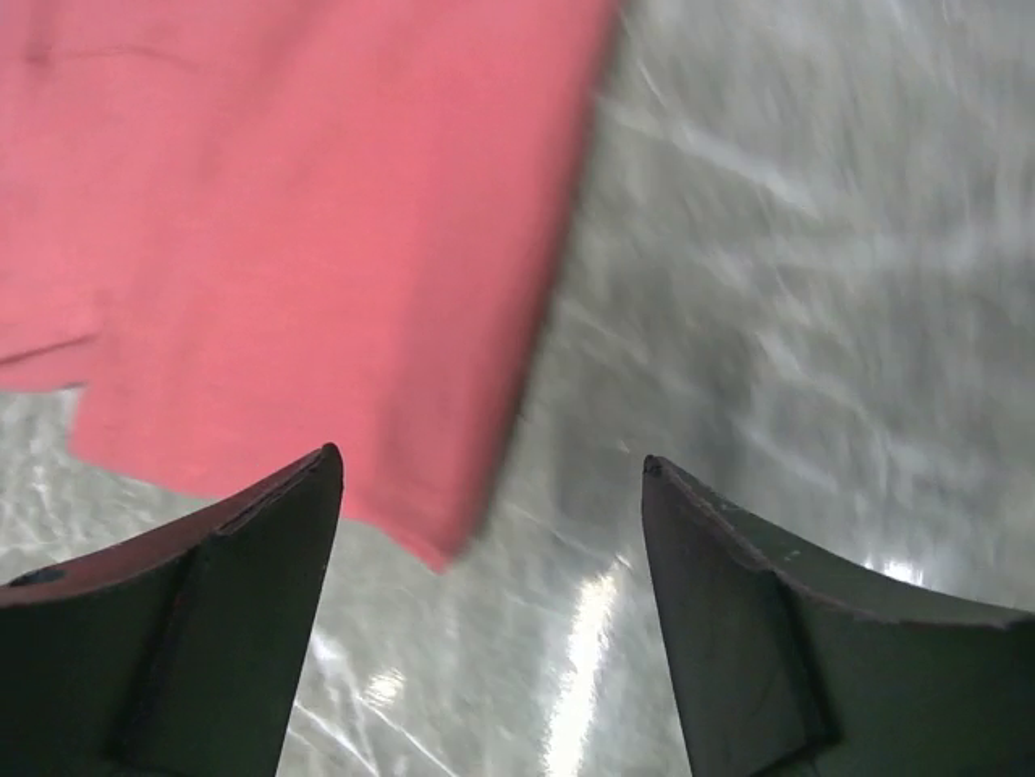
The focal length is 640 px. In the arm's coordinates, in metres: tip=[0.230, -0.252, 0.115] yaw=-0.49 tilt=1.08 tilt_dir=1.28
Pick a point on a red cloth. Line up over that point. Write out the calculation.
Red cloth: at (353, 190)
Spot straight below the gripper: (589, 481)
Gap right in the image ≈ -0.104 m
Gap up in the image ≈ 0.129 m
Image right, in the arm's axes = (cos(yaw), sin(yaw)) = (cos(-0.49), sin(-0.49)) = (0.882, -0.471)
Image up, in the arm's axes = (-sin(yaw), cos(yaw)) = (0.471, 0.882)
Move = gap right × image right + gap up × image up = -0.104 × (0.882, -0.471) + 0.129 × (0.471, 0.882) = (-0.031, 0.163) m
Goal = tip + move = (0.230, -0.252) + (-0.031, 0.163) = (0.199, -0.089) m
Length of the move = √((-0.031)² + 0.163²) = 0.166 m
Lined up to begin with (within 0.02 m)? 0.166 ≥ 0.02, so no
